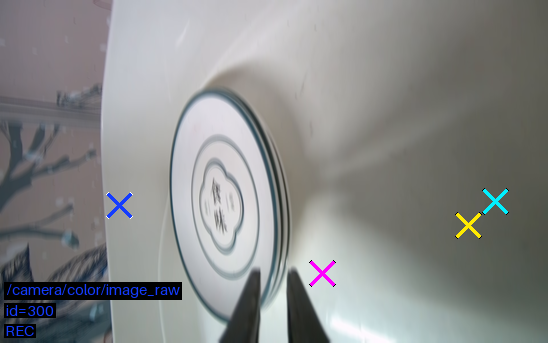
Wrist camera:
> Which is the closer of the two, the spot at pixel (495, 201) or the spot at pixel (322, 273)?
the spot at pixel (495, 201)
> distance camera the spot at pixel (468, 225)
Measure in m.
around 0.074 meters
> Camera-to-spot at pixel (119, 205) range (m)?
around 0.210 meters
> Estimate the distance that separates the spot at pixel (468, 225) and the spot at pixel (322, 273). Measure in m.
around 0.078 meters
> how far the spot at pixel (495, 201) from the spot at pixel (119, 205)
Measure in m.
around 0.287 meters
